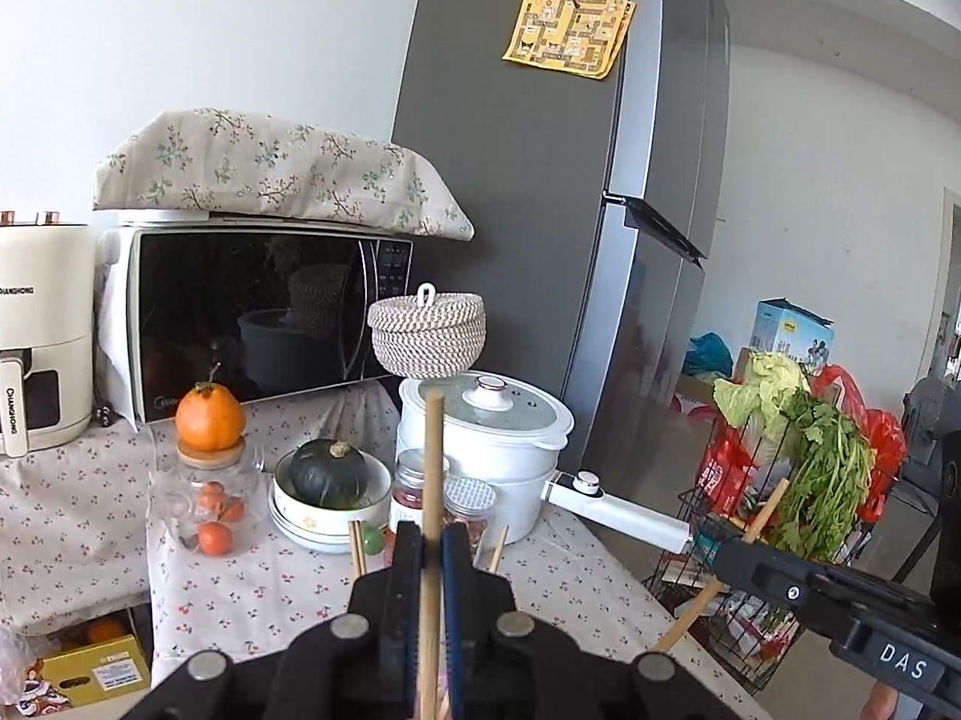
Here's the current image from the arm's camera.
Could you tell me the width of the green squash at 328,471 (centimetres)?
It measures about 10.0 cm.
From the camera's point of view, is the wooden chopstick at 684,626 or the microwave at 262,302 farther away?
I'd go with the microwave.
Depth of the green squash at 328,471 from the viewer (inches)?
I'd estimate 21.3 in.
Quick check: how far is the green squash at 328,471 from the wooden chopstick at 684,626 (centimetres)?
About 44.5 cm.
